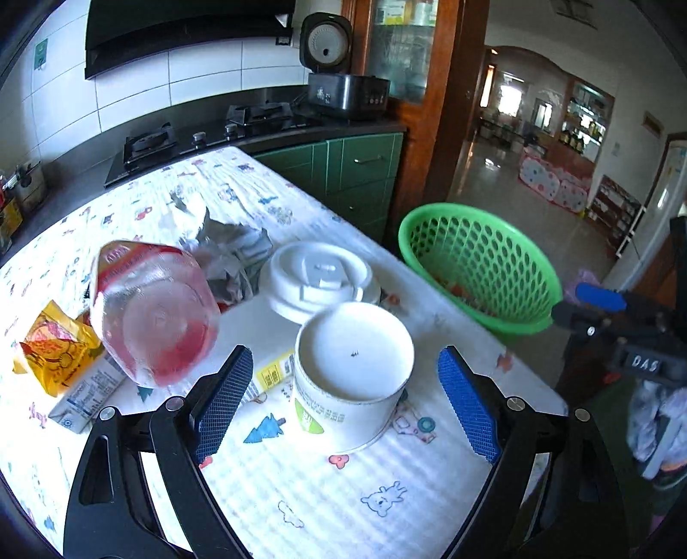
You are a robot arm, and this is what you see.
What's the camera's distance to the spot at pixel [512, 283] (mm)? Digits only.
425

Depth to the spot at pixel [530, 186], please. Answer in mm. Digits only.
2915

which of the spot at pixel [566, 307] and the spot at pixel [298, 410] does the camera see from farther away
spot at pixel [566, 307]

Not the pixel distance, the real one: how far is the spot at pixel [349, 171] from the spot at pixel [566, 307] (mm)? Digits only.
905

